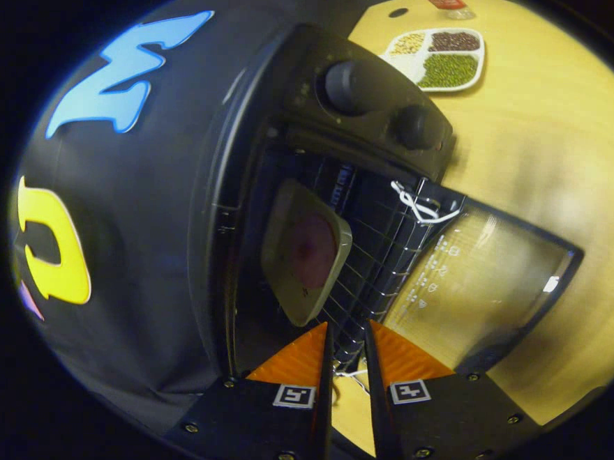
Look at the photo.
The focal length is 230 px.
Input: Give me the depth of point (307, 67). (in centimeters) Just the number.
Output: 8
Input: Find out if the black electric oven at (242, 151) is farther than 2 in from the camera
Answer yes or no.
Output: Yes
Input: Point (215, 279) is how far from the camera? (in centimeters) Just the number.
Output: 11
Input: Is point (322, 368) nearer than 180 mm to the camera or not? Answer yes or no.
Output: Yes
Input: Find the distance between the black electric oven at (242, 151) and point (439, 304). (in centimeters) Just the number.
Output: 23
